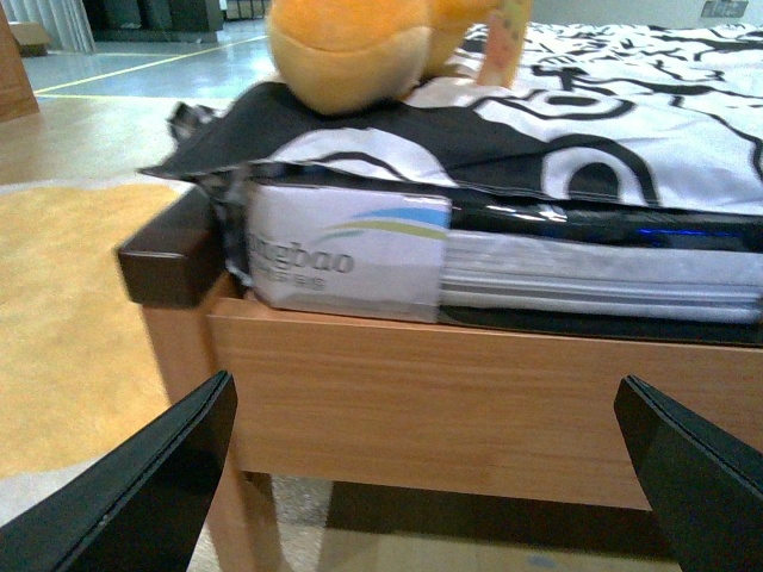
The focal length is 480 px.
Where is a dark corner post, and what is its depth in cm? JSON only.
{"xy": [174, 255], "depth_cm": 25.1}
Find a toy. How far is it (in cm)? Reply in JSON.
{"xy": [357, 49], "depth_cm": 25.9}
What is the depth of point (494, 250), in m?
0.258
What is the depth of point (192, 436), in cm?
8.0
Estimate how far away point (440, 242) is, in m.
0.259
